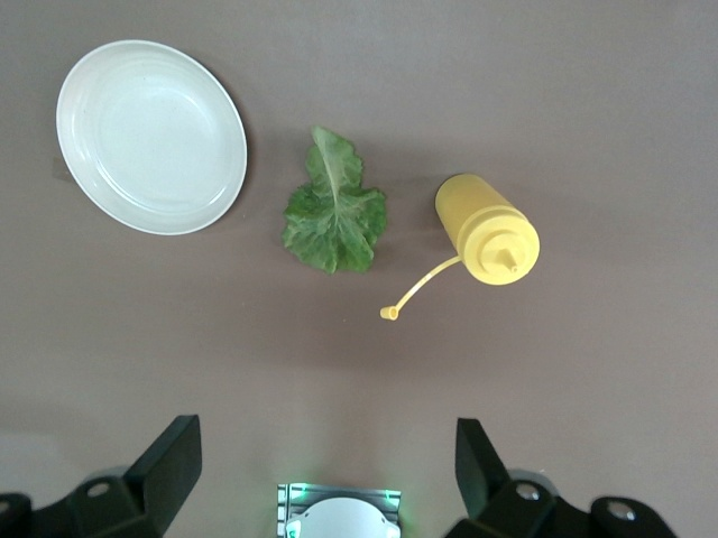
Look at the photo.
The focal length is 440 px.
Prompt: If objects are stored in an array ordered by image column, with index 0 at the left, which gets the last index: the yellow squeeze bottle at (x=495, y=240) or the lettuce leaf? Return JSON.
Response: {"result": "the yellow squeeze bottle"}

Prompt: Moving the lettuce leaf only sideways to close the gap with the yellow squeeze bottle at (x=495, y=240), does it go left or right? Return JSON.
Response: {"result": "right"}

